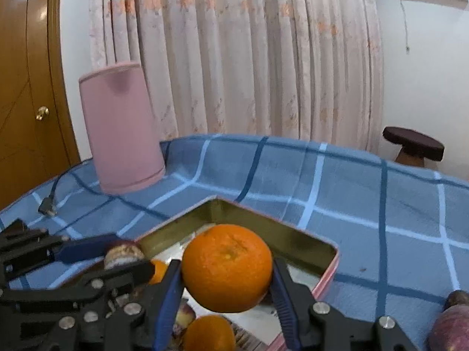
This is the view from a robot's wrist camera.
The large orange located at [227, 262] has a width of 42 mm.
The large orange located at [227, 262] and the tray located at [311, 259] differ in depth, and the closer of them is the large orange.
